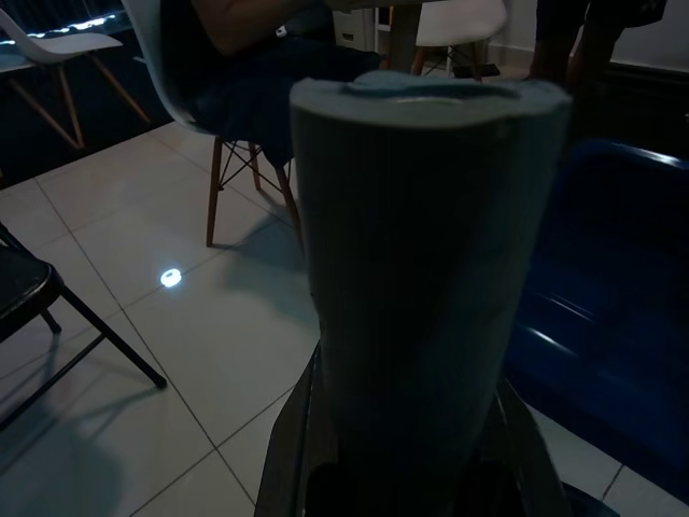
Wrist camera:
### How much extra depth does point x=19, y=459 have over point x=452, y=490? Roughly is fine. Don't use digits.
Eight hundred forty millimetres.

### Of point x=60, y=474 and the pale grey broom handle at x=425, y=249, which is a longer way from the camera?
Point x=60, y=474.

### What is the range offset of point x=140, y=371 behind point x=187, y=443? Roughly is fine. Don't use digits.
One hundred forty-six millimetres.

### I need to know if point x=59, y=345 is closer than 500 millimetres to the camera. (yes/no)
No.

### What distance is point x=51, y=348 from the camera at? Roughly is fine. Don't use digits.
One thousand one hundred thirty-one millimetres.

